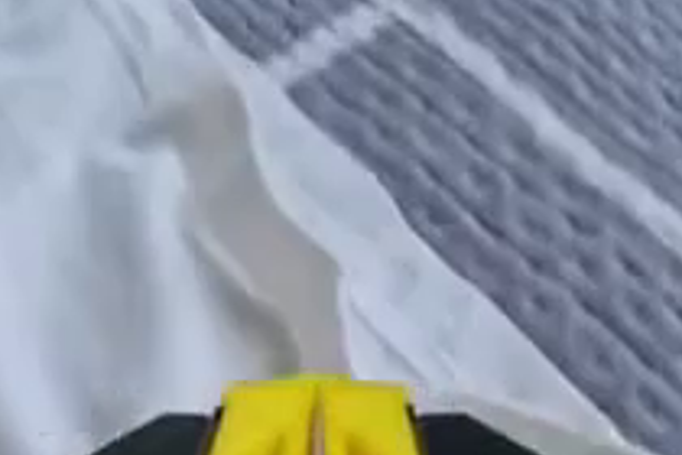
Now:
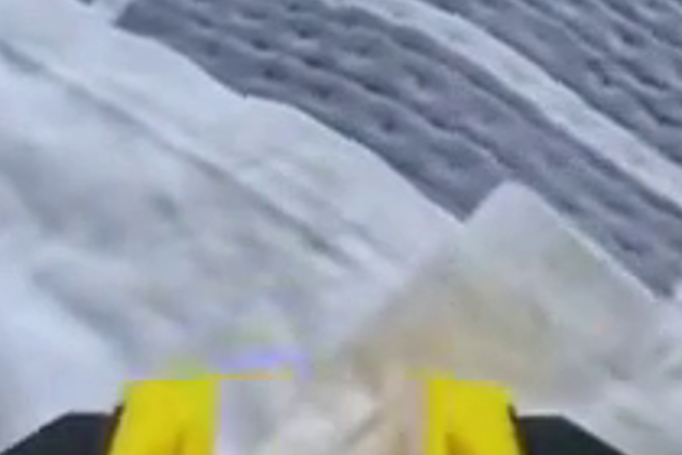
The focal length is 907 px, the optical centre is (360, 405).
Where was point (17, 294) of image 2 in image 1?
out of view
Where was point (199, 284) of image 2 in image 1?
out of view
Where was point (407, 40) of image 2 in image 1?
out of view
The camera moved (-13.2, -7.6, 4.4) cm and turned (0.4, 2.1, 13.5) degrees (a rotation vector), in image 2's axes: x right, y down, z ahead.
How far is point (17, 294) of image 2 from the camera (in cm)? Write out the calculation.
Same point in image 1: out of view, so can't triangulate
Depth by eye ≈ 22.4 cm
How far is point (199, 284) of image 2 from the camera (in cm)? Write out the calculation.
Same point in image 1: out of view, so can't triangulate
Depth by eye ≈ 22.5 cm
